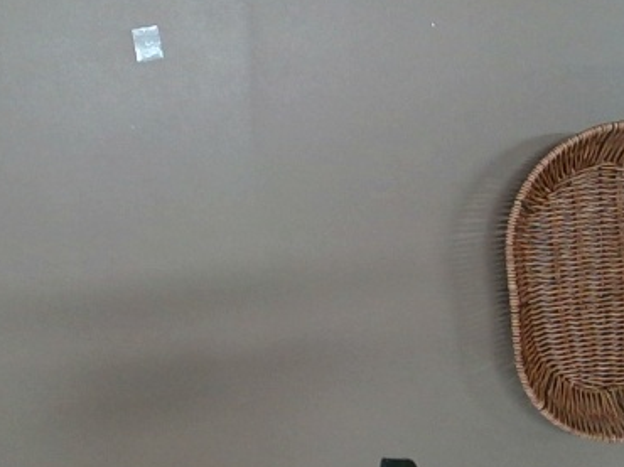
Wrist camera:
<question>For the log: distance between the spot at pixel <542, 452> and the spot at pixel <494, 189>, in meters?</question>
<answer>0.27</answer>
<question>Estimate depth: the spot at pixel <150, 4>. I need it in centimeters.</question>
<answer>57</answer>
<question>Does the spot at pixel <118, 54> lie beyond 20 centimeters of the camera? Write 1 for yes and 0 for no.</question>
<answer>1</answer>
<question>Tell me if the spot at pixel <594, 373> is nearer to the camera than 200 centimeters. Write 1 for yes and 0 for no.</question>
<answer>1</answer>
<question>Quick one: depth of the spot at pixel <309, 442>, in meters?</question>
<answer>0.64</answer>
